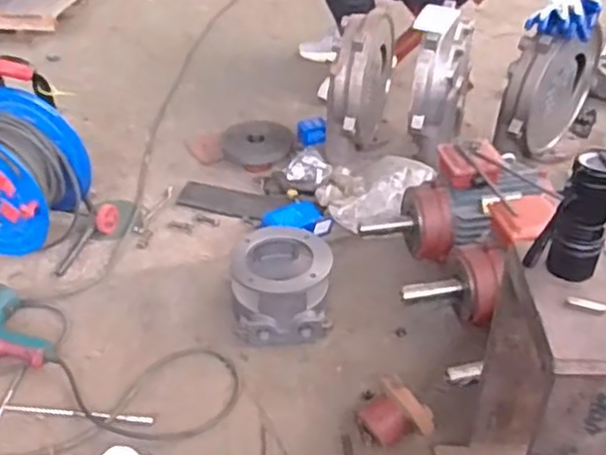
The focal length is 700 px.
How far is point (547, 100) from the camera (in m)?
1.580
